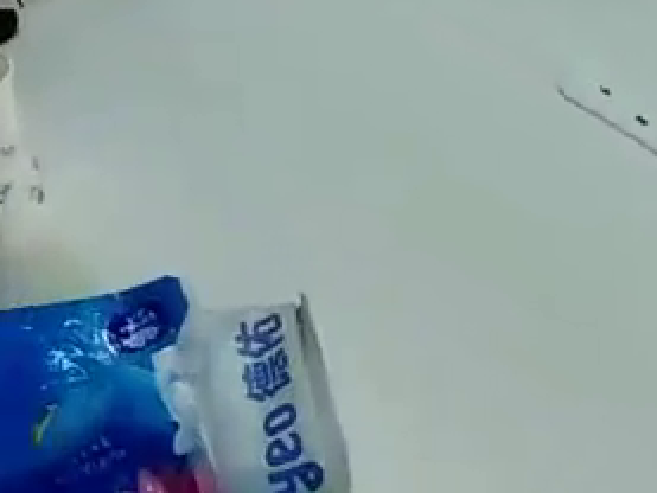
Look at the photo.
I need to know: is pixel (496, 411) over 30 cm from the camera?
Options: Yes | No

No

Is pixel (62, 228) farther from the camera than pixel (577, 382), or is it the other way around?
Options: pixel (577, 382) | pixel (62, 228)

pixel (62, 228)

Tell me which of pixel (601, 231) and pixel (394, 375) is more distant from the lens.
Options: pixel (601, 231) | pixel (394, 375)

pixel (601, 231)

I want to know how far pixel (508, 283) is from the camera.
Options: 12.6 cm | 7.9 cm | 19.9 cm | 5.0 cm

19.9 cm

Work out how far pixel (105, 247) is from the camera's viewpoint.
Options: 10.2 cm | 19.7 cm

19.7 cm

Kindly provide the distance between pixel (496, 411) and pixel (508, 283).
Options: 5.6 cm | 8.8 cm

5.6 cm

